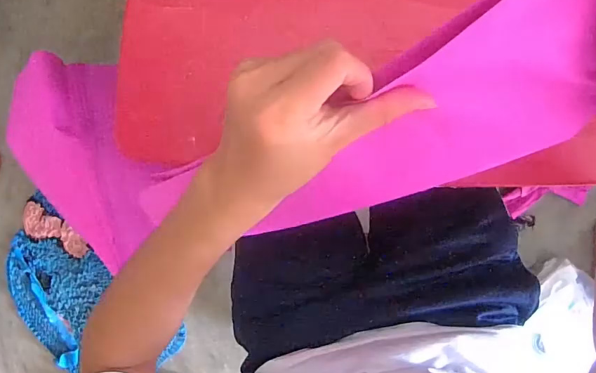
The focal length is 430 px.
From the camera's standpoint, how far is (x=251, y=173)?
9.92 inches

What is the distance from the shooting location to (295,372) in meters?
0.484

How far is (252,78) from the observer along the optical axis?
21.4cm

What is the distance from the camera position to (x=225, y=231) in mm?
287

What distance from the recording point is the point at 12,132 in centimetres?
69.0

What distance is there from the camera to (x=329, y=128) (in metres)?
0.243

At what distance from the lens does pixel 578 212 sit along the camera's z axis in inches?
32.00

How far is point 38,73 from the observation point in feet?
2.376
